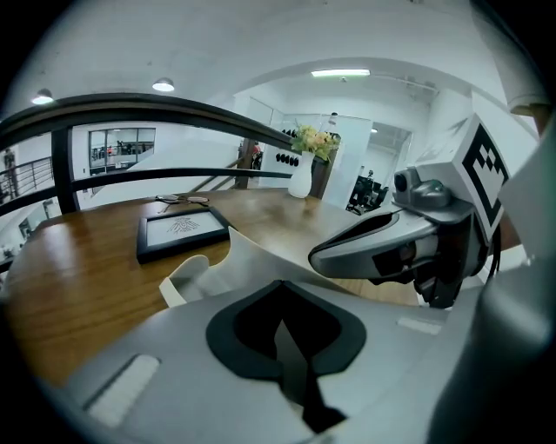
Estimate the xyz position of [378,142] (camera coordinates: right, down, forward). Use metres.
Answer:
(3.310, -2.626, 3.246)

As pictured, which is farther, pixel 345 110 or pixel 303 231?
pixel 345 110

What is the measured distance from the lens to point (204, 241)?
0.583 feet

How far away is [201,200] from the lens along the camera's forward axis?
0.307m

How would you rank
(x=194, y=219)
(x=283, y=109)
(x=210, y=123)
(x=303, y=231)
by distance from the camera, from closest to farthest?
(x=194, y=219), (x=303, y=231), (x=210, y=123), (x=283, y=109)

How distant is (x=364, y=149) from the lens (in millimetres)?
2380

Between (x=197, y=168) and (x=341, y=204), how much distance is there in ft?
10.605

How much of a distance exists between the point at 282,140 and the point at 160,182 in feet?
5.644

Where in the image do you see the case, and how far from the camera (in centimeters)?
(192, 275), 12.3 centimeters

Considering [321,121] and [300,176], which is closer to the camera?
[300,176]

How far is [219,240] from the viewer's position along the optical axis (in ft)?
0.641

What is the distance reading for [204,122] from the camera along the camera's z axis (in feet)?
1.115

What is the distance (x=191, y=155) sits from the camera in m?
1.576

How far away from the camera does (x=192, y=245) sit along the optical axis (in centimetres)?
16.4

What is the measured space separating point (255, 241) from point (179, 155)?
2048 mm

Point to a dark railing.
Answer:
(173, 109)

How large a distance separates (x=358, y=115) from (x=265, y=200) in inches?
137.09

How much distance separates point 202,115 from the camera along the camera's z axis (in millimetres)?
314

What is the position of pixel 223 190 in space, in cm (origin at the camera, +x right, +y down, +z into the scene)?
(-19.3, -11.0, 43.5)
